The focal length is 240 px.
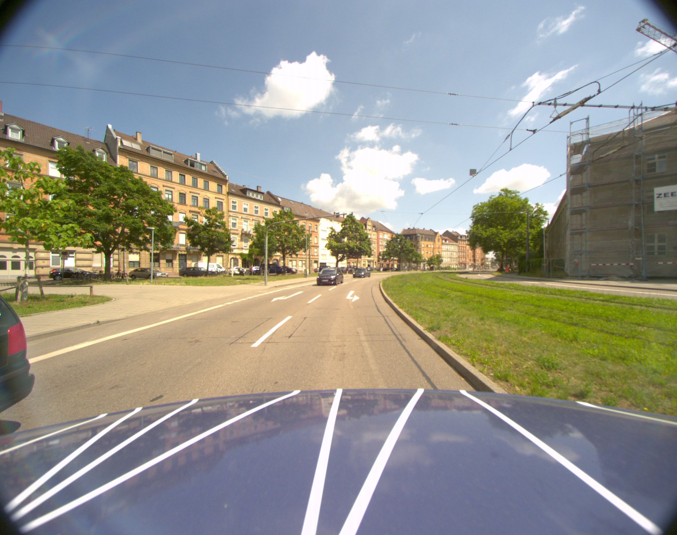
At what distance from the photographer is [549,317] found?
23.2 feet

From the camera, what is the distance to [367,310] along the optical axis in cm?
907

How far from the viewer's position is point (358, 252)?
5170 cm

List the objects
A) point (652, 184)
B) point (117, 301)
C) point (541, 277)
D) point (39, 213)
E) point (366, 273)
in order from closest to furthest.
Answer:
point (39, 213)
point (117, 301)
point (652, 184)
point (541, 277)
point (366, 273)

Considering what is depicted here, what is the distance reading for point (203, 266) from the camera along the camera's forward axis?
40.0 m

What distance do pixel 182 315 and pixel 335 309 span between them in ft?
18.8

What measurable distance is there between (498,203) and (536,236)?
9.09 meters

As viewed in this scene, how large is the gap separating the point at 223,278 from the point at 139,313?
69.4ft

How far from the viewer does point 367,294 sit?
14.2m

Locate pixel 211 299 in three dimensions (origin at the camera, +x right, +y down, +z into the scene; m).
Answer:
(-6.99, 1.75, 13.24)

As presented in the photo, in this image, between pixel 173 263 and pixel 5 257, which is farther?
pixel 173 263

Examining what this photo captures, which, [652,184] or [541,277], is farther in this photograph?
[541,277]

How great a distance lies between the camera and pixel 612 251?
66.8 feet

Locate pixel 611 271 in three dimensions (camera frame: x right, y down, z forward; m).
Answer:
(24.49, 0.35, 21.38)

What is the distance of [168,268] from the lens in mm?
39555

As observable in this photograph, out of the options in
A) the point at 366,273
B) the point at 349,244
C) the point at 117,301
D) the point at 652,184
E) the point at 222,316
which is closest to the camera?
the point at 222,316

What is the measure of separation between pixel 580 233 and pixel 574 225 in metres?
2.49

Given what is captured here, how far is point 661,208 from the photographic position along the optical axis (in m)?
18.7

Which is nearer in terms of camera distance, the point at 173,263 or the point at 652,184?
the point at 652,184

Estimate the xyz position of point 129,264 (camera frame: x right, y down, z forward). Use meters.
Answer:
(-30.86, -0.38, 35.69)

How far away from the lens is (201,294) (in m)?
14.7

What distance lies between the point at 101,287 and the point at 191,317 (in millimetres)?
16172

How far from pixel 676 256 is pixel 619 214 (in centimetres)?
490
